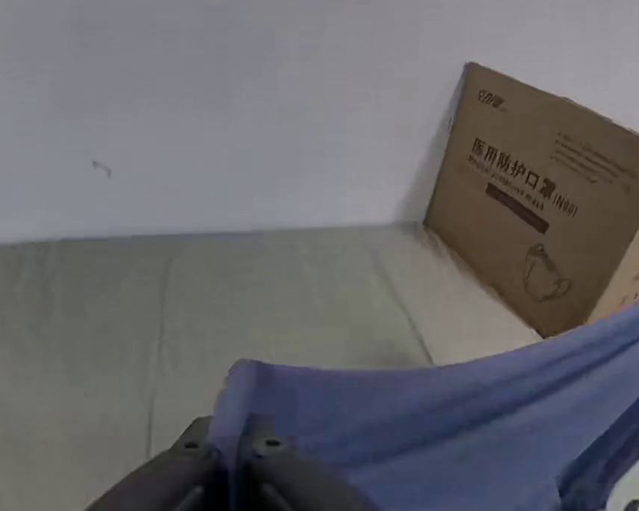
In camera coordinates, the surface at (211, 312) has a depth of 751 millimeters.
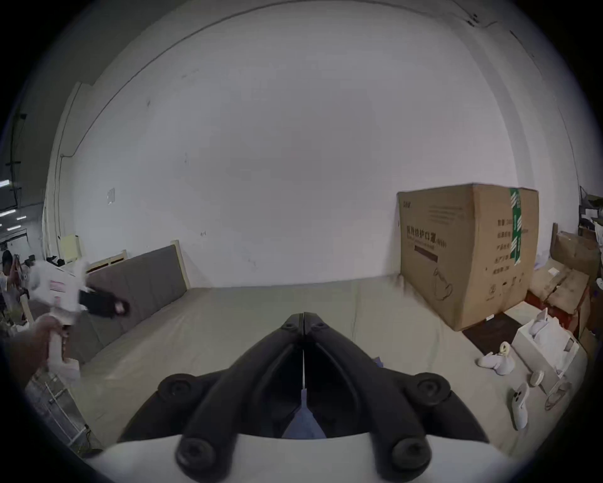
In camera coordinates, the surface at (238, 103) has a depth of 917 millimeters.
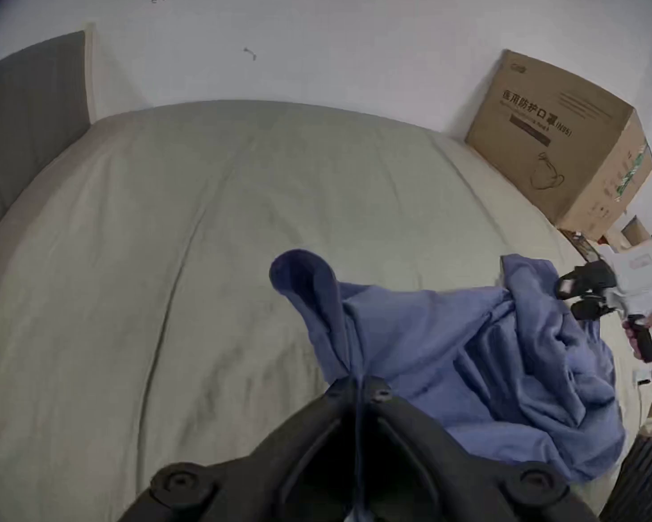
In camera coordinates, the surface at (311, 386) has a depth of 183 millimeters.
